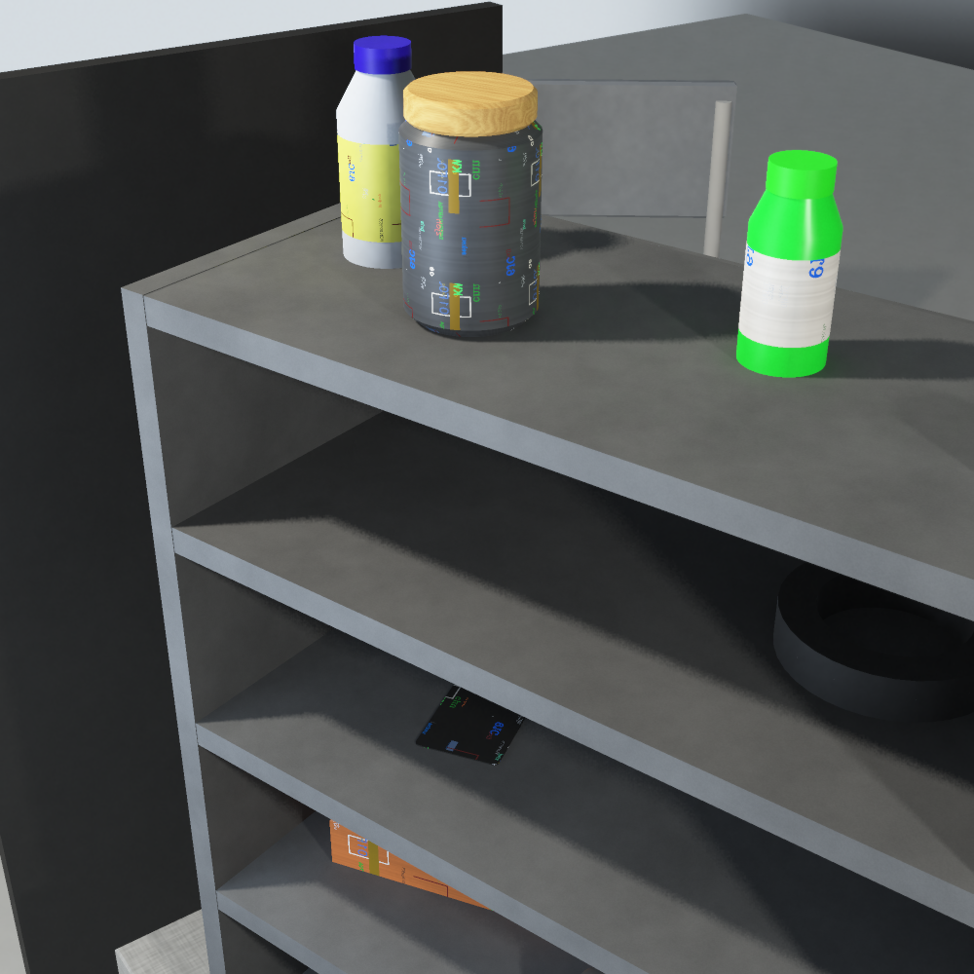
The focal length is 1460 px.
How much extra distance from the camera does the card at (470, 728) have compared with the jar at (470, 202), in m?
It's 0.220 m deeper.
Which is closest to the camera between the spot at pixel (550, 180) and the bottle at (373, 151)?
The bottle at (373, 151) is closer to the camera.
Nearer to camera: the spot at pixel (233, 968), or the spot at pixel (259, 334)?
The spot at pixel (259, 334) sits closer.
Of the spot at pixel (138, 538) and the spot at pixel (556, 402), which has the smaller depth?
The spot at pixel (556, 402) is closest.
please estimate depth for the spot at pixel (142, 414)
[m]
Close to 0.805 m.
Based on this photo, what's the distance between the jar at (470, 202) and the card at (470, 728), in m?
That's roughly 0.356 m.
